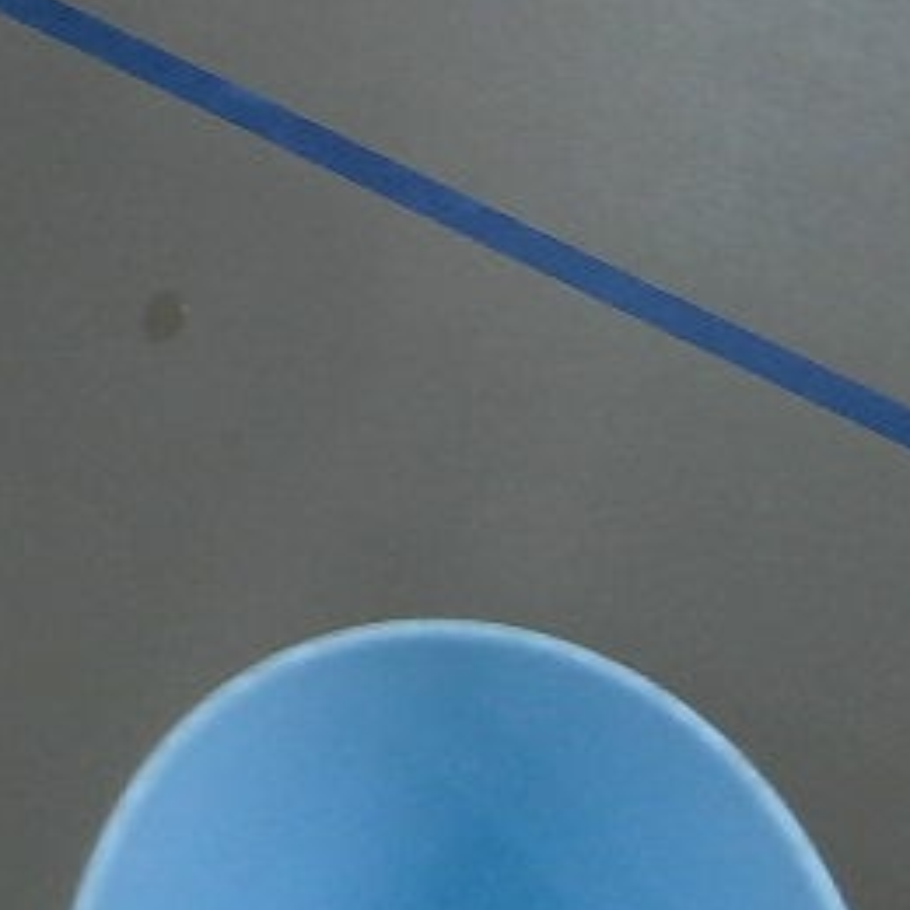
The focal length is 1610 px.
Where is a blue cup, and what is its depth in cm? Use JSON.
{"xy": [348, 817], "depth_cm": 15.2}
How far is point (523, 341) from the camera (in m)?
0.417
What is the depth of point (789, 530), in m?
0.411
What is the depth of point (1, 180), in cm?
41.6
